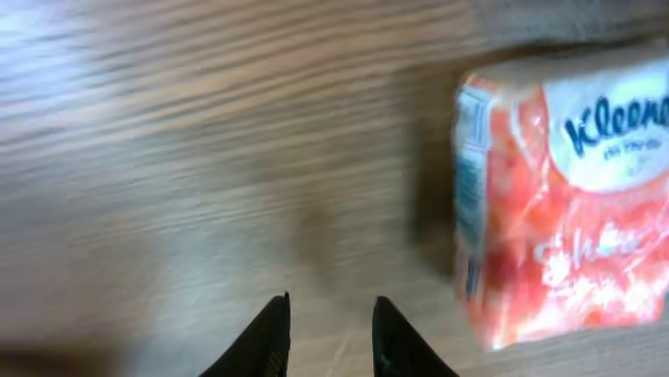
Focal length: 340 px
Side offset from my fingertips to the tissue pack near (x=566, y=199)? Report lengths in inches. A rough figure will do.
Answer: 2 in right
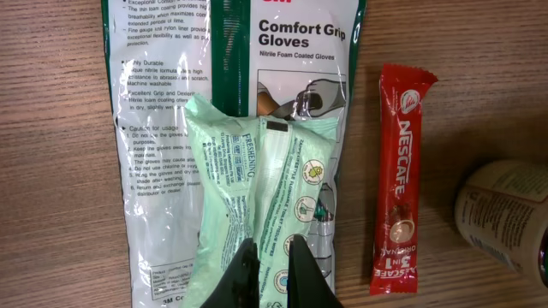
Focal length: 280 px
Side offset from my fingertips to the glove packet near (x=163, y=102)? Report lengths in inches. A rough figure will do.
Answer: 2 in left
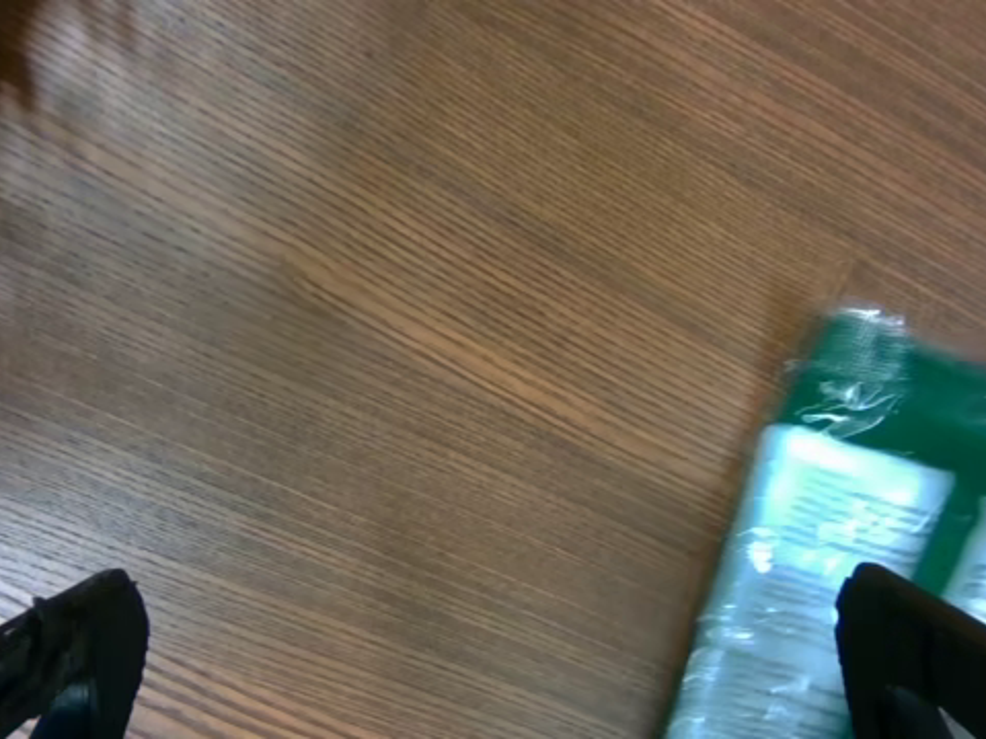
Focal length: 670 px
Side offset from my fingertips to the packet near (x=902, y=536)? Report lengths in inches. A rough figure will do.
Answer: 6 in right
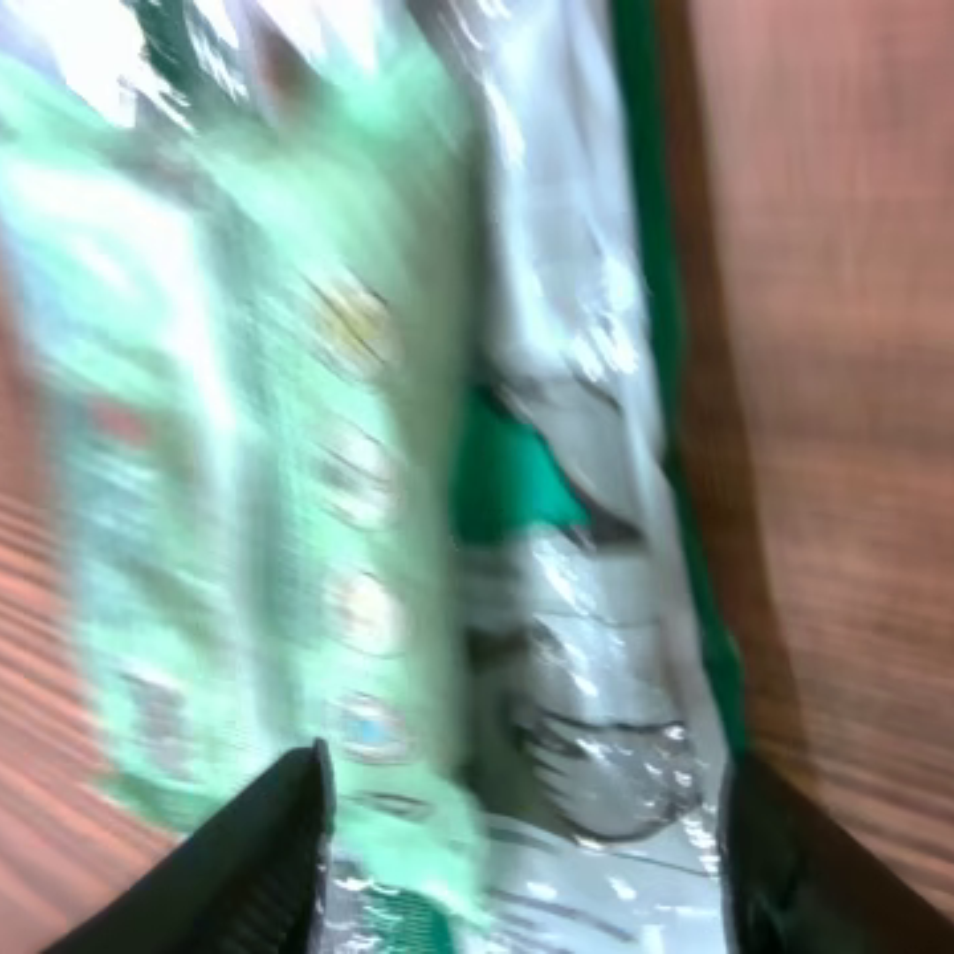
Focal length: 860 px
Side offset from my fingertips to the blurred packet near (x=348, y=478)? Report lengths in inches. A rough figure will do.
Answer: 1 in left
